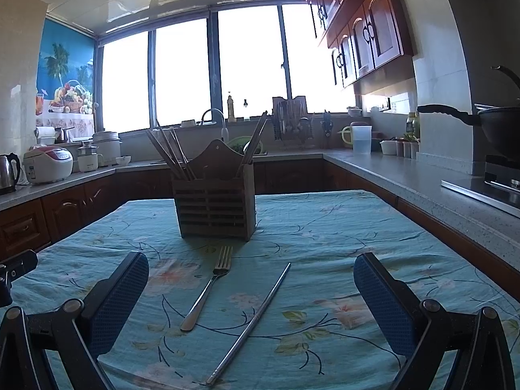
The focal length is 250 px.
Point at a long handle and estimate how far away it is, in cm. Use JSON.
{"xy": [189, 321], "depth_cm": 22.0}
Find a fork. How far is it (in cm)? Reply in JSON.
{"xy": [223, 265], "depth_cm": 33.6}
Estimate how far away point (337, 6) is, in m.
1.11
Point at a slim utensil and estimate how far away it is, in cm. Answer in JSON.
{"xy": [240, 340], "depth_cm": 19.4}
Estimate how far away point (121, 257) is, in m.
0.36
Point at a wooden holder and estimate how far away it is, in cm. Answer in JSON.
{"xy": [216, 204], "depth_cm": 42.6}
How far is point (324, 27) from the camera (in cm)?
146.1
